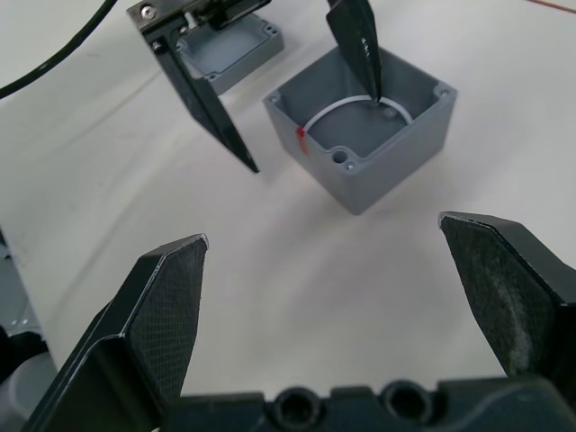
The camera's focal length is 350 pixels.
> Find the depth of point (136, 193).
A: 4.8 inches
B: 2.5 inches
C: 17.7 inches
D: 9.3 inches
D
> Find the depth of point (437, 116).
A: 3.2 inches
B: 6.8 inches
B
> Find the depth of point (67, 109).
A: 11.4 inches
B: 6.5 inches
A
> Find the depth of point (113, 389).
A: 2.4 inches
B: 3.5 inches
C: 5.1 inches
A
> Find the depth of point (93, 298).
A: 8.0 inches
B: 5.0 inches
A
> Find the depth of point (149, 342).
A: 2.6 inches
B: 5.1 inches
C: 1.4 inches
D: 0.7 inches
A
> From this vantage point, how far off is point (143, 148)?
A: 10.0 inches
B: 15.7 inches
A
> How much is the distance from point (437, 116) to point (93, 298)?
A: 8.4 inches
B: 14.6 inches
A
